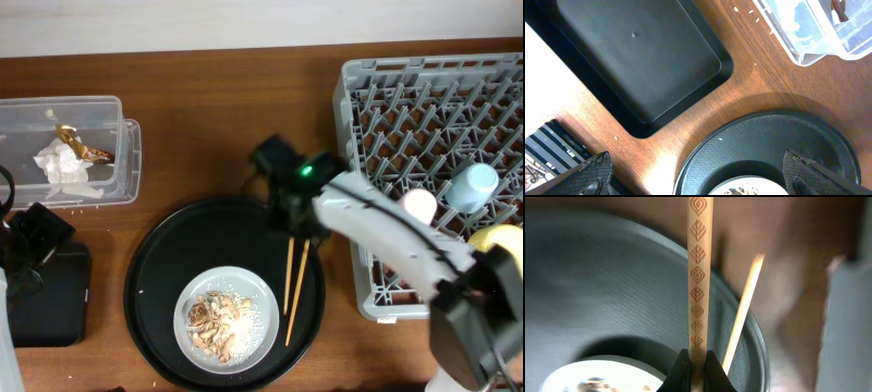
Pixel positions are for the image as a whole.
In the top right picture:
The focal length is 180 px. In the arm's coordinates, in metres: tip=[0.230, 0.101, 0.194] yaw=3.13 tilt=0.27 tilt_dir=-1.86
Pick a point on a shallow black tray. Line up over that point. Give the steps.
Shallow black tray: at (634, 60)
Going straight down, the gripper lands at: (689, 94)
Gap right in the image ~ -0.089 m
Gap up in the image ~ 0.055 m
Image right, in the arm's axes = (cos(yaw), sin(yaw)) = (cos(3.13), sin(3.13)) = (-1.000, 0.012)
Image up, in the arm's axes = (-sin(yaw), cos(yaw)) = (-0.012, -1.000)
Move = gap right * image right + gap up * image up = -0.089 * (-1.000, 0.012) + 0.055 * (-0.012, -1.000) = (0.088, -0.056) m
Target = tip + move = (0.230, 0.101) + (0.088, -0.056) = (0.318, 0.045) m
Distance to move = sqrt(0.088**2 + (-0.056)**2) = 0.104 m
Lined up before the move (within 0.02 m)? 0.104 >= 0.02, so no
